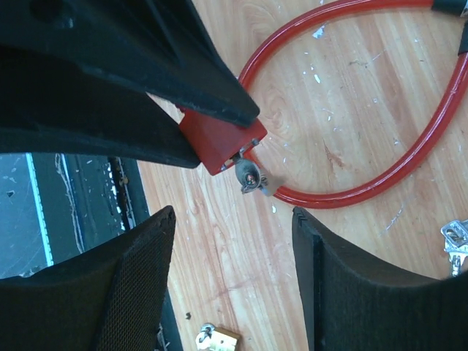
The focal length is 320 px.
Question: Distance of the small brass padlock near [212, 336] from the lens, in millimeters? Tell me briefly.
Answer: Roughly 306 mm.

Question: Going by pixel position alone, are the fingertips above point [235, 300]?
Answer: Yes.

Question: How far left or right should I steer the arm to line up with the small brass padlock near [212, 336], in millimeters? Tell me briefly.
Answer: Roughly 28 mm left.

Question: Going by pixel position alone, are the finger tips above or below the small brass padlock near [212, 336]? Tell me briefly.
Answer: The finger tips appear above the small brass padlock near [212, 336] in the image.

